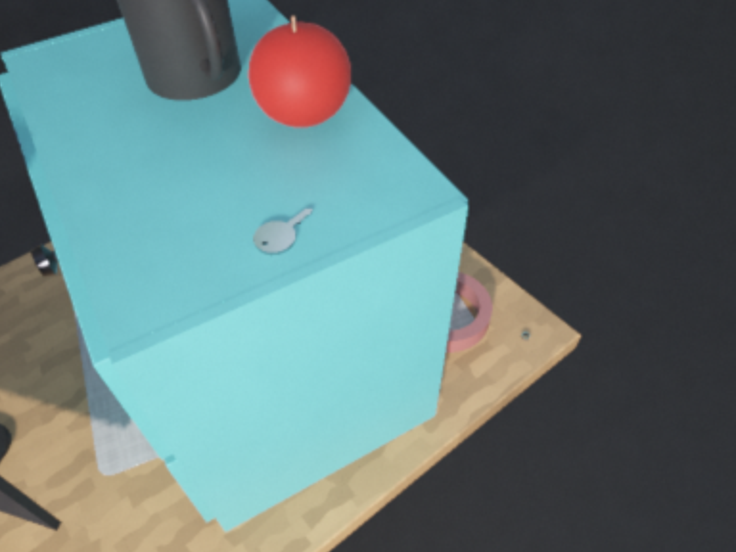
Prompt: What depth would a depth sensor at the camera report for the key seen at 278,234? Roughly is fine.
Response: 391 mm

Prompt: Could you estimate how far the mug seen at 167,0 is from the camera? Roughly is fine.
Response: 431 mm

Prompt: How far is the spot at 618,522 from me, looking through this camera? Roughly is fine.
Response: 1179 mm

